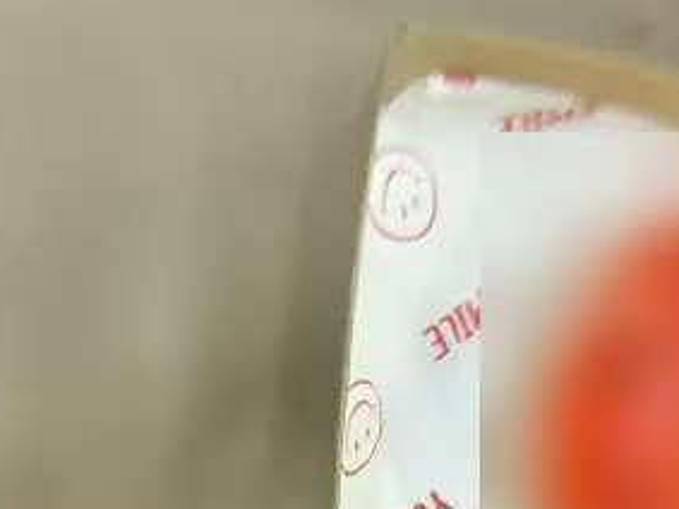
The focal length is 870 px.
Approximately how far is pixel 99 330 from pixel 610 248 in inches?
7.75

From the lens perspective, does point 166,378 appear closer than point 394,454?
No

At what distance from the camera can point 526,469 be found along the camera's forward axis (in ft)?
0.533

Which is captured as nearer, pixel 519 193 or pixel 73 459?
pixel 519 193

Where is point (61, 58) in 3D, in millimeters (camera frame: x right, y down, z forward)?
(-102, -76, 310)

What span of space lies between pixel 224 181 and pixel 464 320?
0.173 m

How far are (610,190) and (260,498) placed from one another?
0.195 m

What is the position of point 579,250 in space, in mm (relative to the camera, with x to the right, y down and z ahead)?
(48, -2, 170)

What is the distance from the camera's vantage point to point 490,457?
6.39 inches

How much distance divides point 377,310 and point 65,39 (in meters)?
0.205

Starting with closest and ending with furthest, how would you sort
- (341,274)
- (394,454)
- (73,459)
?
(394,454) → (73,459) → (341,274)

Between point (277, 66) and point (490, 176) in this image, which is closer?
point (490, 176)

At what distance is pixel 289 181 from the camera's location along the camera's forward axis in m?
0.327

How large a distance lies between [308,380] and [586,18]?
200 mm

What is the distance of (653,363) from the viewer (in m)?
0.168

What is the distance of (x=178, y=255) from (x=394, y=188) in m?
0.163

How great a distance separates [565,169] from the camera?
0.173 metres

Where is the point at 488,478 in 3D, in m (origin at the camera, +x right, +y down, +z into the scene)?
(0.029, 0.043, 0.162)

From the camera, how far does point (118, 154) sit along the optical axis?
31.2 centimetres

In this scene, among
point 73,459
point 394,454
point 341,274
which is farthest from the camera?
point 341,274

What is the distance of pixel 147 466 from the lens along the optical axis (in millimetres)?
305

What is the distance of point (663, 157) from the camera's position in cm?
17.5

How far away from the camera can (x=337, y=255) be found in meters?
0.329
